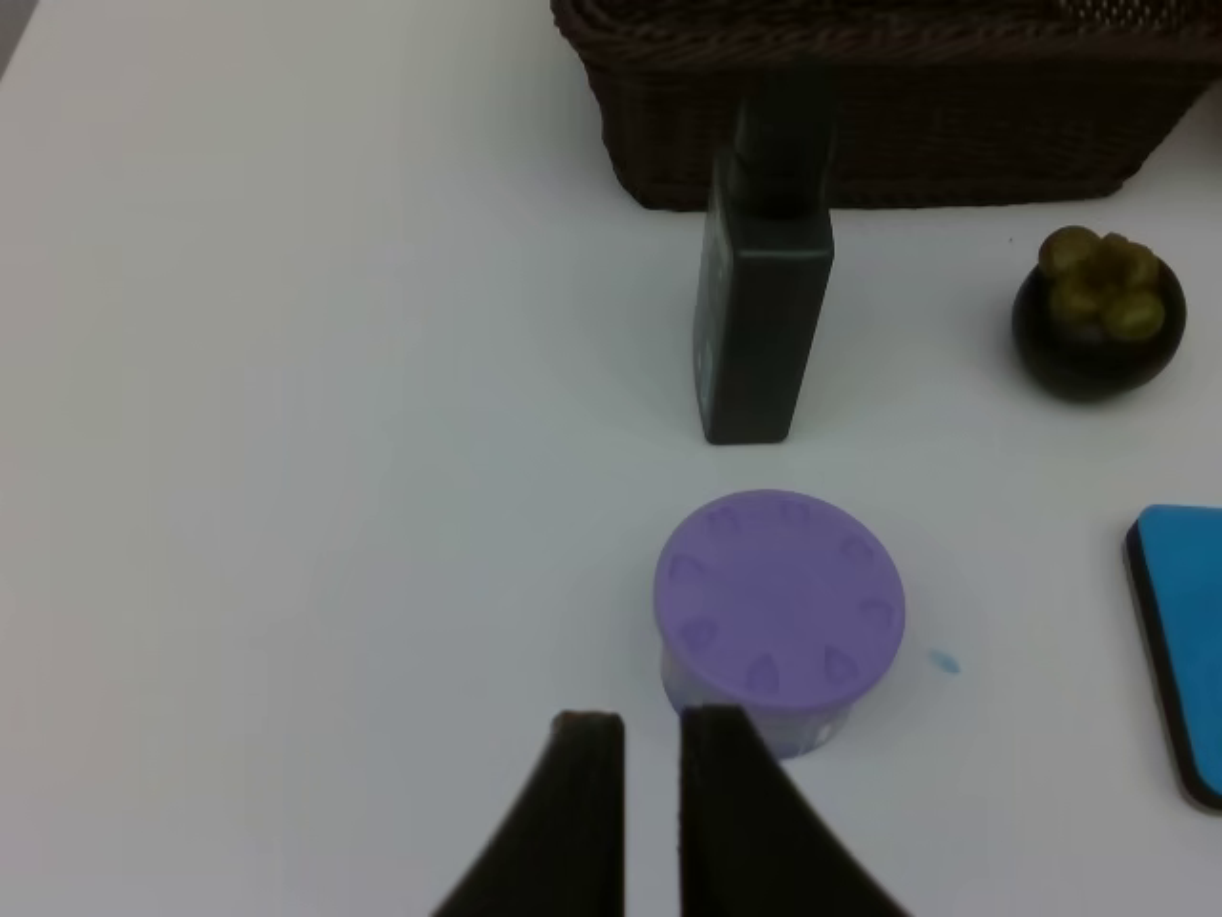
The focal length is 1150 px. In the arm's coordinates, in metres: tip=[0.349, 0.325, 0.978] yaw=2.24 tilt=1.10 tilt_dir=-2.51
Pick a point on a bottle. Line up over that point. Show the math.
Bottle: pixel (770, 249)
Spot straight below the gripper: below the picture
Gap right in the picture ≈ 0.054 m
Gap up in the picture ≈ 0.231 m
Picture right, in the arm's axes = (cos(yaw), sin(yaw)) = (cos(2.24), sin(2.24)) = (-0.620, 0.784)
Picture up, in the arm's axes = (-sin(yaw), cos(yaw)) = (-0.784, -0.620)
Move = gap right × picture right + gap up × picture up = 0.054 × (-0.620, 0.784) + 0.231 × (-0.784, -0.620) = (-0.215, -0.101) m
Target = tip + move = (0.349, 0.325) + (-0.215, -0.101) = (0.134, 0.224) m
Distance to move = √((-0.215)² + (-0.101)²) = 0.238 m
Lined up to begin with (within 0.02 m)? 0.238 ≥ 0.02, so no
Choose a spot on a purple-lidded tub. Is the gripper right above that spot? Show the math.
Purple-lidded tub: pixel (778, 593)
Spot straight below the gripper: below the picture
Gap right in the picture ≈ 0.059 m
Gap up in the picture ≈ 0.139 m
Picture right, in the arm's axes = (cos(yaw), sin(yaw)) = (cos(2.24), sin(2.24)) = (-0.620, 0.784)
Picture up, in the arm's axes = (-sin(yaw), cos(yaw)) = (-0.784, -0.620)
Move = gap right × picture right + gap up × picture up = 0.059 × (-0.620, 0.784) + 0.139 × (-0.784, -0.620) = (-0.146, -0.040) m
Target = tip + move = (0.349, 0.325) + (-0.146, -0.040) = (0.203, 0.285) m
Distance to move = √((-0.146)² + (-0.040)²) = 0.151 m
Lined up (within 0.02 m)? 0.151 ≥ 0.02, so no
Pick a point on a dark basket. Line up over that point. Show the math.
Dark basket: pixel (969, 100)
Spot straight below the gripper: below the picture
Gap right in the picture ≈ 0.147 m
Gap up in the picture ≈ 0.350 m
Picture right, in the arm's axes = (cos(yaw), sin(yaw)) = (cos(2.24), sin(2.24)) = (-0.620, 0.784)
Picture up, in the arm's axes = (-sin(yaw), cos(yaw)) = (-0.784, -0.620)
Move = gap right × picture right + gap up × picture up = 0.147 × (-0.620, 0.784) + 0.350 × (-0.784, -0.620) = (-0.366, -0.102) m
Target = tip + move = (0.349, 0.325) + (-0.366, -0.102) = (-0.017, 0.223) m
Distance to move = √((-0.366)² + (-0.102)²) = 0.380 m
Lined up to begin with (within 0.02 m)? 0.380 ≥ 0.02, so no
